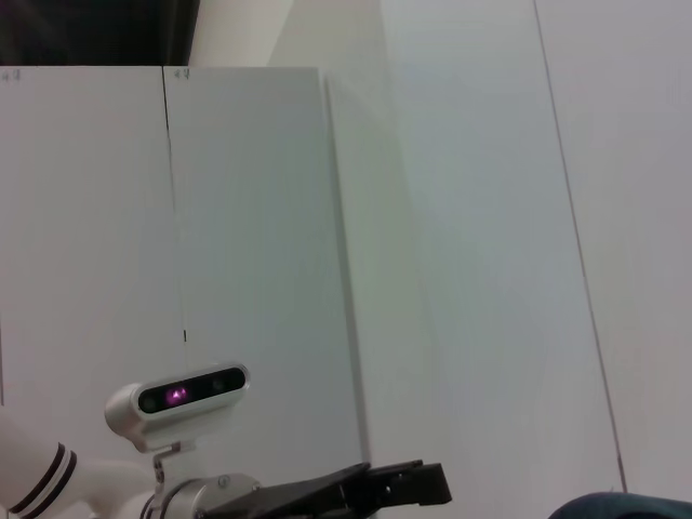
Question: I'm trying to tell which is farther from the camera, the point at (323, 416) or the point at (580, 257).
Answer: point at (323, 416)

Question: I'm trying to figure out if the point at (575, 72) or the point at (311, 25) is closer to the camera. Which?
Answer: point at (575, 72)

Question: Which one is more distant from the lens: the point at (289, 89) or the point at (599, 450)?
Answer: point at (289, 89)

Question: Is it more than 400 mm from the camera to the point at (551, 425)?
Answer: yes

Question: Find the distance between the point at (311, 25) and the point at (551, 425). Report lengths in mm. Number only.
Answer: 1108

